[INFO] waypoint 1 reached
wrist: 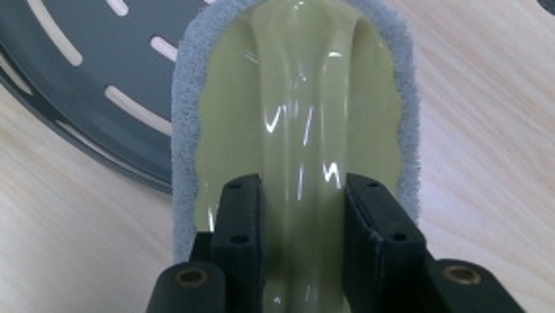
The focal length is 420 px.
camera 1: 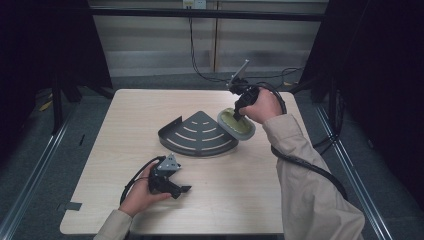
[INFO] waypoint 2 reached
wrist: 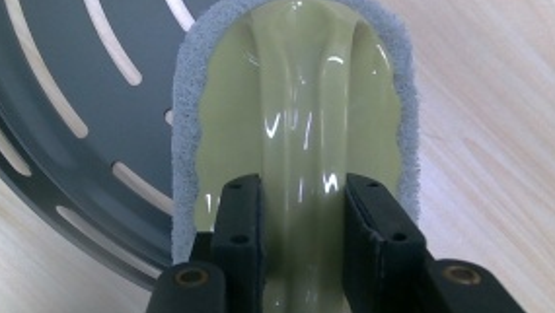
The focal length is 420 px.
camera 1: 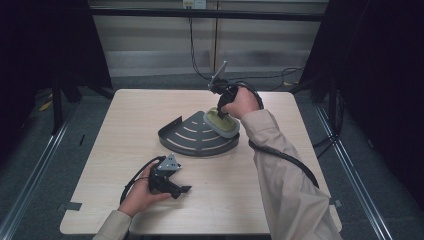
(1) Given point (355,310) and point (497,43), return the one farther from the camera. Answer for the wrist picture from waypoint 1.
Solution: point (497,43)
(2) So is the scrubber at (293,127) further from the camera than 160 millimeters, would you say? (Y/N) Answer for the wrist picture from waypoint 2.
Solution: N
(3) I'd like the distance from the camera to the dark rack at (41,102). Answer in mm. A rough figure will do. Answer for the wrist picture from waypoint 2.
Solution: About 221 millimeters.
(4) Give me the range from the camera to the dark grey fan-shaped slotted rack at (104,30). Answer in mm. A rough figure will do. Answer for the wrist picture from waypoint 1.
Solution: Roughly 253 millimeters.
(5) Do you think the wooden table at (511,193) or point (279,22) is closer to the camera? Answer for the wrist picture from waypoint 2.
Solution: Point (279,22) sits closer.
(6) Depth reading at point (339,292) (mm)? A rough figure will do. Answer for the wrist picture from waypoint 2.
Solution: Roughly 98 millimeters.
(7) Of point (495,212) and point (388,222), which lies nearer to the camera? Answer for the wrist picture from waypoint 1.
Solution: It's point (388,222).
